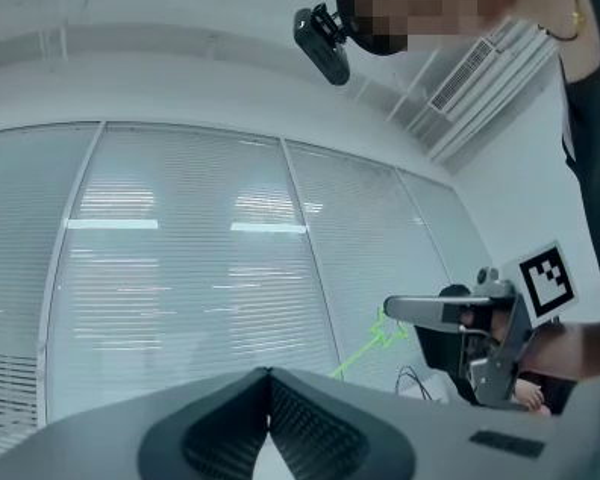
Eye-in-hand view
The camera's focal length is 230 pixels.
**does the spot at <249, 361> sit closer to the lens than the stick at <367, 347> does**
yep

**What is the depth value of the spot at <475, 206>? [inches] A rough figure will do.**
Looks like 95 inches.

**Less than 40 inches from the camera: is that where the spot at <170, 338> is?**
yep

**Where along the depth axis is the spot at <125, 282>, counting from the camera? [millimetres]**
Its depth is about 665 millimetres.

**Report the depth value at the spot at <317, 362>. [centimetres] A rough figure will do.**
That's 83 centimetres.

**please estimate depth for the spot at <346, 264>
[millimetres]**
Its depth is about 1148 millimetres.

